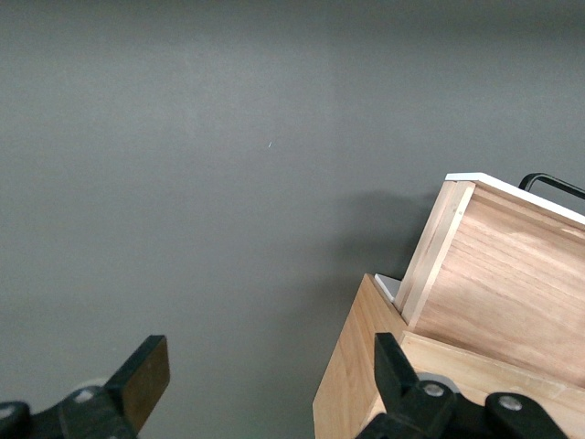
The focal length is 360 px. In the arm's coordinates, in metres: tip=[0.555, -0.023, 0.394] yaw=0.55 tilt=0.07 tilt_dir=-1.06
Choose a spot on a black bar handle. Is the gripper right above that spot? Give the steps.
Black bar handle: at (528, 180)
Where the gripper would land: (289, 223)
Gap right in the picture ≈ 0.288 m
Gap up in the picture ≈ 0.068 m
Picture right, in the arm's axes = (cos(yaw), sin(yaw)) = (cos(0.55), sin(0.55)) = (0.853, 0.523)
Picture up, in the arm's axes = (-sin(yaw), cos(yaw)) = (-0.523, 0.853)
Move = gap right · picture right + gap up · picture up = 0.288 · (0.853, 0.523) + 0.068 · (-0.523, 0.853) = (0.210, 0.209) m
Target = tip + move = (0.555, -0.023) + (0.210, 0.209) = (0.765, 0.186) m
Distance to move = √(0.210² + 0.209²) = 0.296 m
Lined up (within 0.02 m)? 0.296 ≥ 0.02, so no
